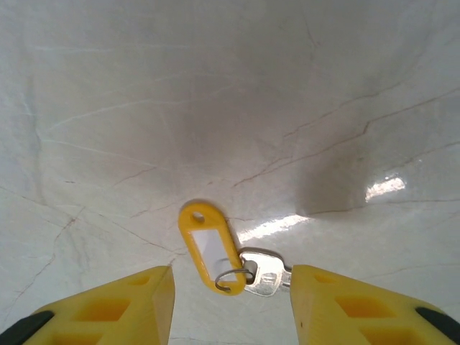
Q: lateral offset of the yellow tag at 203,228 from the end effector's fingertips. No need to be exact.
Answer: left by 11 millimetres
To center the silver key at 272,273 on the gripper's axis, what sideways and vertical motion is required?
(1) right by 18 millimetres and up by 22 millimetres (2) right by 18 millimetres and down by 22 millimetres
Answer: 2
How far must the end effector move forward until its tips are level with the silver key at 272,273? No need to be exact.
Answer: 24 millimetres
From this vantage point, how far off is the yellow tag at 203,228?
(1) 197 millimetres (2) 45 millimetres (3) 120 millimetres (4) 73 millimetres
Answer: 3
